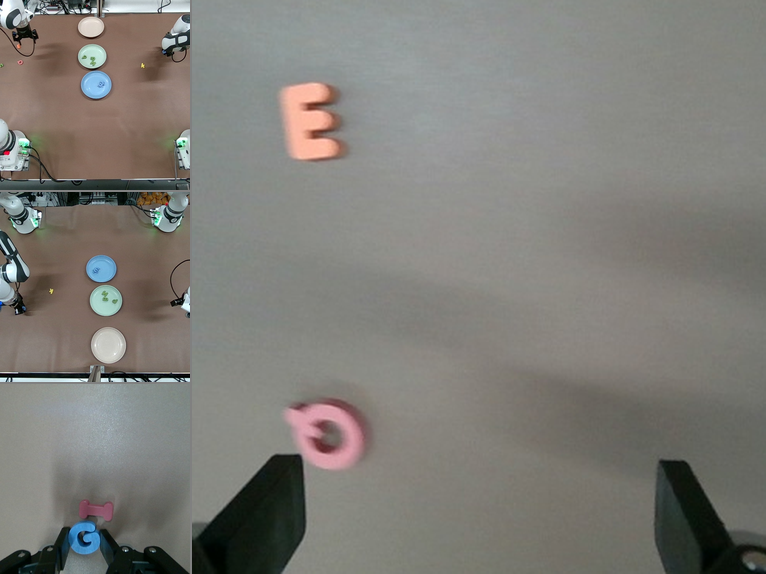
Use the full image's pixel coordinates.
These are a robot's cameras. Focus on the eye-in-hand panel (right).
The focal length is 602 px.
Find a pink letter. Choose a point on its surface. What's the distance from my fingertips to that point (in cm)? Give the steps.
Where the fingertips would meet: at (481, 488), depth: about 16.4 cm
Pink letter: at (329, 434), depth: about 28.6 cm
Ahead = object depth - fingertip depth = 28.6 - 16.4 = 12.2 cm
Right of the fingertips: about -8.0 cm
Down from the fingertips: about 2.0 cm
Total distance = sqrt(ahead^2 + right^2 + down^2) = sqrt(12.2^2 + (-8.0)^2 + 2.0^2) = 14.7 cm
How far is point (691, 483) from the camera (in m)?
0.136
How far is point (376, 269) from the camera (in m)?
0.269
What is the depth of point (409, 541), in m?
0.290
